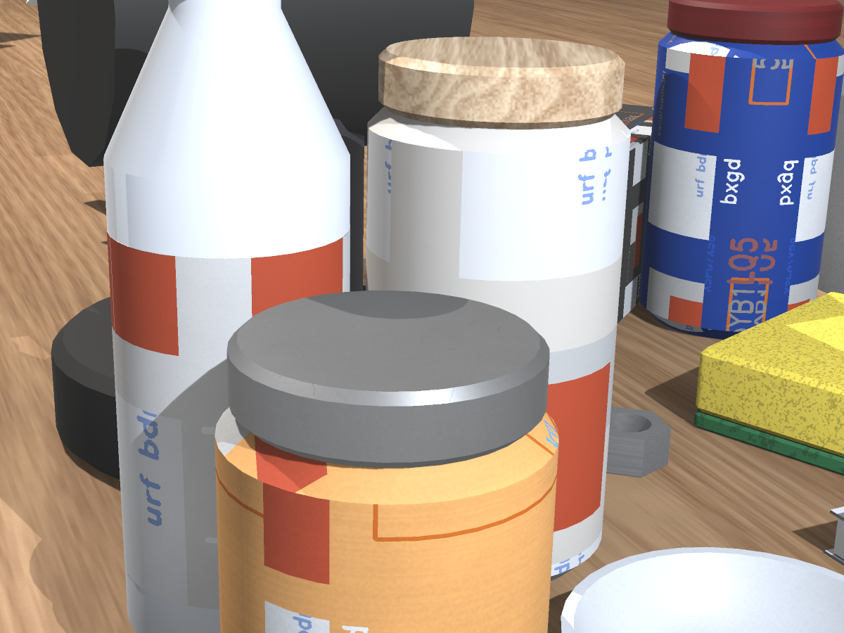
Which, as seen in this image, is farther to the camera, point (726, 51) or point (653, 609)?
point (726, 51)

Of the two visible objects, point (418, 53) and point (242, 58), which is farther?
point (418, 53)

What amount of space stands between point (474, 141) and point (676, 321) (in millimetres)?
271

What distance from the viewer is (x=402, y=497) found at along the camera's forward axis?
24.5cm

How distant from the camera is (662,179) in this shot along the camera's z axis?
57.3 centimetres

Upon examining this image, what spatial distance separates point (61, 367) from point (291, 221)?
0.541ft

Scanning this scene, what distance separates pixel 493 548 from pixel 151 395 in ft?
0.342

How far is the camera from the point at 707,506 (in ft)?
1.398

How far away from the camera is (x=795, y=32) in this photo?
53.4cm

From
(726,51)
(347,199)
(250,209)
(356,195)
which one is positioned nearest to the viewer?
(250,209)

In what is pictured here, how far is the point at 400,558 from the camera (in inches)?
9.76

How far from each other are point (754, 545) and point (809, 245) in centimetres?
20.3

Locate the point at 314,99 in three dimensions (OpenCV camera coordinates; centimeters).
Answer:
(-2.5, -5.1, 31.6)

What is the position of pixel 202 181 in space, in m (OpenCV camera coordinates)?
(-0.048, -0.030, 0.299)

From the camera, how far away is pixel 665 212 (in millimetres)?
574

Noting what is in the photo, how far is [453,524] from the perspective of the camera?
0.248 meters

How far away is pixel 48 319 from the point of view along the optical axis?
58.3cm

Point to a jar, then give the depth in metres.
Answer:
(385, 468), 0.247 metres
